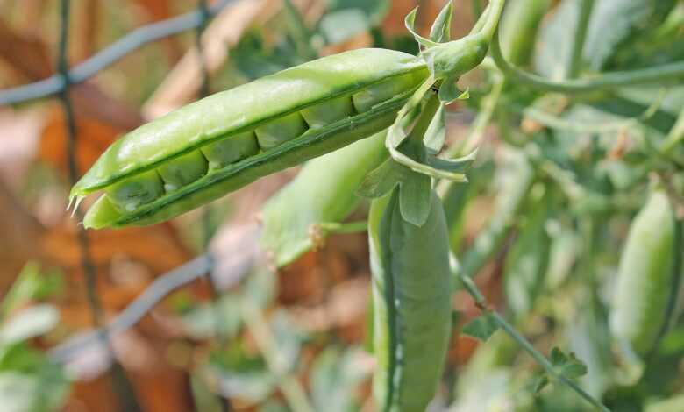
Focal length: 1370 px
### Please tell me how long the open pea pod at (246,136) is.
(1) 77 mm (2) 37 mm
1

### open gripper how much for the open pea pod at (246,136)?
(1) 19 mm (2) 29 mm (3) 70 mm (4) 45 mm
1

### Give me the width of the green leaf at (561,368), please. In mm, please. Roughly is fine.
9 mm

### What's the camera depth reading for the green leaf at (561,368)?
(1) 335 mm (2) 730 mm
1

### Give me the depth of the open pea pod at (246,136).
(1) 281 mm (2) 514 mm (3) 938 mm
1

